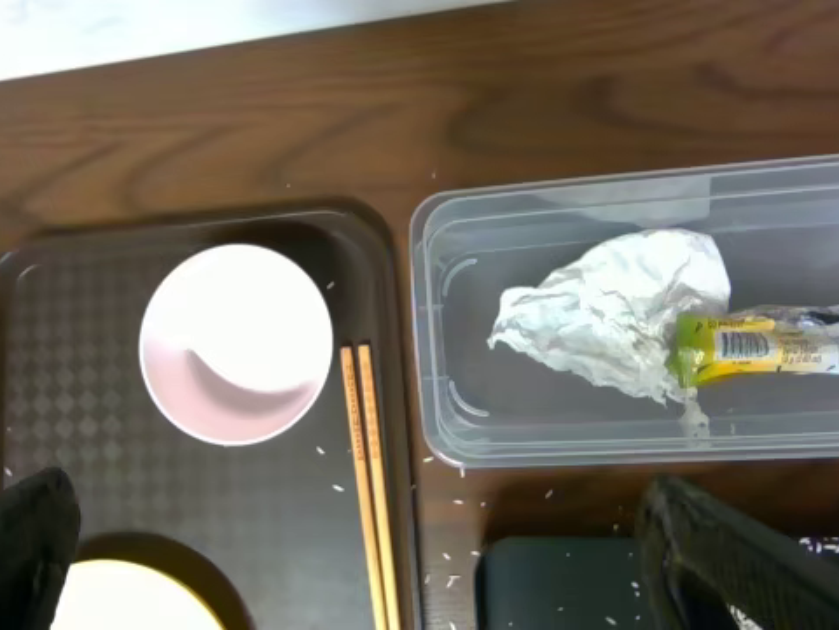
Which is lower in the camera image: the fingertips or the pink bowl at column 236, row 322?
the fingertips
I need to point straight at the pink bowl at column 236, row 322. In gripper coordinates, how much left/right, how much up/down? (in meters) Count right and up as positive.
-0.077, -0.092
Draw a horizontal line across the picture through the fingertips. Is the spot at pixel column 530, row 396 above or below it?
above
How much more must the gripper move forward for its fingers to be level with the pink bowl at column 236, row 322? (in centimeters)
26.8
